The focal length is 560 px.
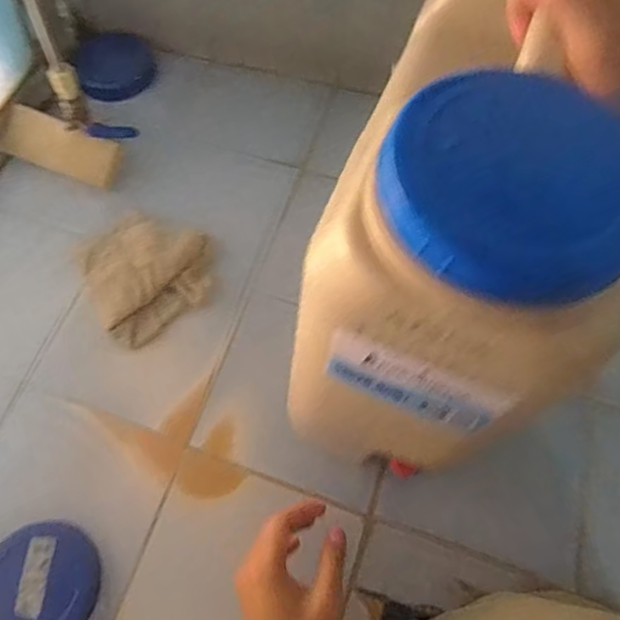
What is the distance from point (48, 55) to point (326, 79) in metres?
0.398

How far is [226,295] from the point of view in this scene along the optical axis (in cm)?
68.3

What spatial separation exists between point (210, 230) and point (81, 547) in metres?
0.391

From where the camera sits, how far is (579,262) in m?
0.252

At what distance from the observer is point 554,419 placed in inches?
25.26

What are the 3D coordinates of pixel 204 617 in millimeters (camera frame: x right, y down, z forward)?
(-101, 288, 540)

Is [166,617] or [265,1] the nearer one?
[166,617]

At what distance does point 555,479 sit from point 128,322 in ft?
1.602

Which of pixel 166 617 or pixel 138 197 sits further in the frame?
pixel 138 197

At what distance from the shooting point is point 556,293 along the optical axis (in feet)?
0.822

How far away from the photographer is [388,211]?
26.7 cm

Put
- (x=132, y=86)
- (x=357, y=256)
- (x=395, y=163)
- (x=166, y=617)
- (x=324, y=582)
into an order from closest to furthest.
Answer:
(x=395, y=163)
(x=357, y=256)
(x=324, y=582)
(x=166, y=617)
(x=132, y=86)

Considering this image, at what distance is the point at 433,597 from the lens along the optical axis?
22.68 inches

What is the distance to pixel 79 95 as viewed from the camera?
69.8 centimetres

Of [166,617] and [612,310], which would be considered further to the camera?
[166,617]

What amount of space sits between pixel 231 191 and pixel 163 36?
0.297 meters

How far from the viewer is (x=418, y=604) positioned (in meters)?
0.572

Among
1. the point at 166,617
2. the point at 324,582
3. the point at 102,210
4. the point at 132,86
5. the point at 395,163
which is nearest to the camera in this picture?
the point at 395,163

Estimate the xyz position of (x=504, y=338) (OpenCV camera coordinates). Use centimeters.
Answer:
(9.1, 1.3, 28.0)

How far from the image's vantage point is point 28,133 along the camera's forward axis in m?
0.720

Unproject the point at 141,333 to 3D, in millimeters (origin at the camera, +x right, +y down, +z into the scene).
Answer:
(-199, 27, 646)

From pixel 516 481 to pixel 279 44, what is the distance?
0.654m

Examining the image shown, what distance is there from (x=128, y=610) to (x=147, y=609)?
0.018 metres
